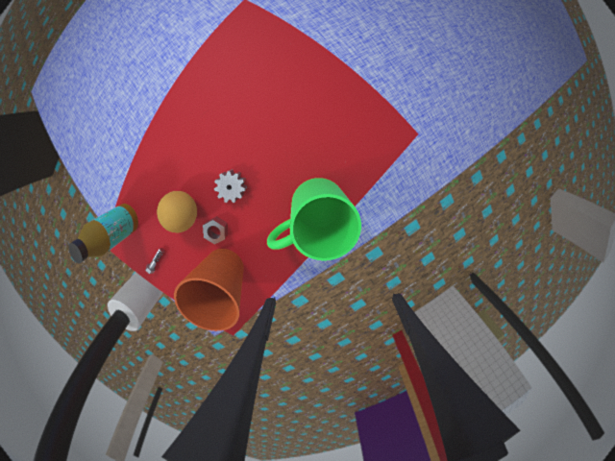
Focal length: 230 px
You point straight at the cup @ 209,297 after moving one hundred sixty-six millimetres to the left and one hundred twenty-two millimetres down.
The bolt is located three hundred thirty-four millimetres from the end effector's fingertips.
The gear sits two hundred nineteen millimetres from the gripper's fingertips.
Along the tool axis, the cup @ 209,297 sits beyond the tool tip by one hundred forty-eight millimetres.
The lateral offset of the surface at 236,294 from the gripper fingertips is one hundred four millimetres to the left.
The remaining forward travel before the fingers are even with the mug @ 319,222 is one hundred ninety-nine millimetres.
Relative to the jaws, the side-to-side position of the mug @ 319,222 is five millimetres to the left.
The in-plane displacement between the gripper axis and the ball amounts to one hundred eighty millimetres to the left and thirteen millimetres up.
